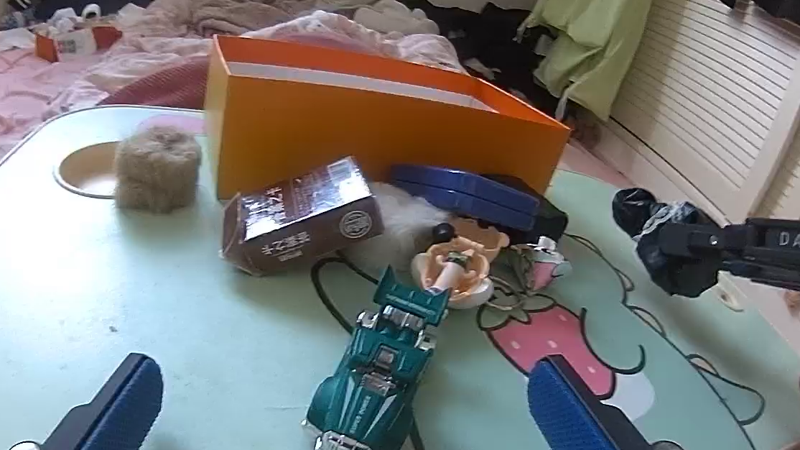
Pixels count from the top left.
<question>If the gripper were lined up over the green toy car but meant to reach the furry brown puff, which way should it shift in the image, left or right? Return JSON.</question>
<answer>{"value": "left"}</answer>
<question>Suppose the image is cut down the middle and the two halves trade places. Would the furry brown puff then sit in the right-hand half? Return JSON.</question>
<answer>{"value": "yes"}</answer>
